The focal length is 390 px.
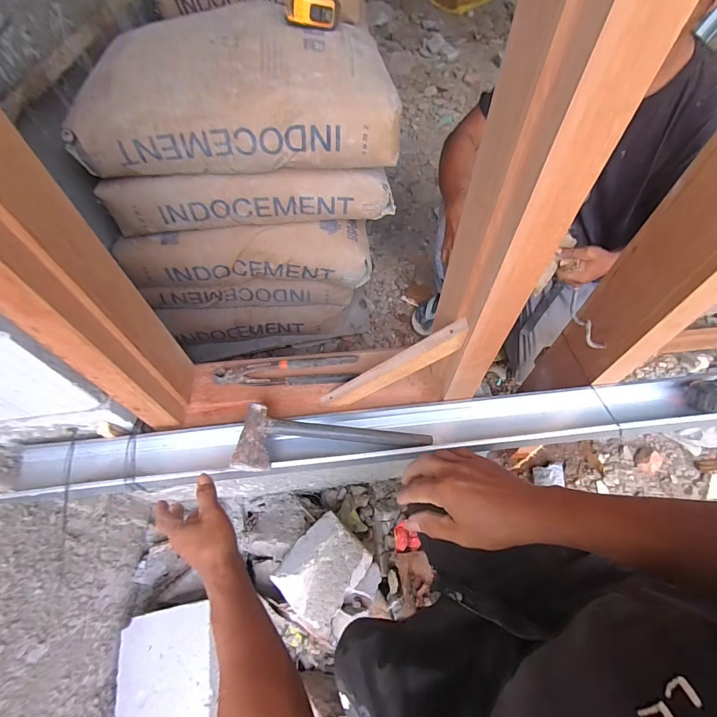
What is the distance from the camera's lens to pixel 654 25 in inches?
7.90

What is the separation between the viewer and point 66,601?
697mm

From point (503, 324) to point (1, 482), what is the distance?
29.54 inches

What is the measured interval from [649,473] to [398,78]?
2.260m

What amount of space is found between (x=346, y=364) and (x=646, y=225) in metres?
0.432

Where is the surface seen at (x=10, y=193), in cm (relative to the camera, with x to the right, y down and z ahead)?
(-26.5, -12.6, 29.4)

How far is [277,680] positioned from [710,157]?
0.649 metres

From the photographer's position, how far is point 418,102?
79.80 inches

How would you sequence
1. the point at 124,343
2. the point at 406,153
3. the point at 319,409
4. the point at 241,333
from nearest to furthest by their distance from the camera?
the point at 124,343
the point at 319,409
the point at 241,333
the point at 406,153

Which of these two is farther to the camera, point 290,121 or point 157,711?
point 157,711

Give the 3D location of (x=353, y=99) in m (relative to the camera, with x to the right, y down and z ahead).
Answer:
(-0.008, -0.425, 0.633)

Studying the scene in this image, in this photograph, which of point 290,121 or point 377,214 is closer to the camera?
point 290,121

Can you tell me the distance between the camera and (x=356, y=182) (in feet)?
2.506

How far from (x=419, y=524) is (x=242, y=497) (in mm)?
768

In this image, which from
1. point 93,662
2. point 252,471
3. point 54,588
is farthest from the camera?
point 93,662

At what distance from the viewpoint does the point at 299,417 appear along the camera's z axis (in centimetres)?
58.2

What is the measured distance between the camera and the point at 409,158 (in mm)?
1751

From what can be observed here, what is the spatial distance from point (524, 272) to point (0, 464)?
764 mm

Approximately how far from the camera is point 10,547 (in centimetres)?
59.3

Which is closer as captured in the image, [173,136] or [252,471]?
[252,471]

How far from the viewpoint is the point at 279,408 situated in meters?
0.601

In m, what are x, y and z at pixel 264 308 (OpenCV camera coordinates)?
(-0.254, -0.134, 1.041)

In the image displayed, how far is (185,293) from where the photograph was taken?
0.962m
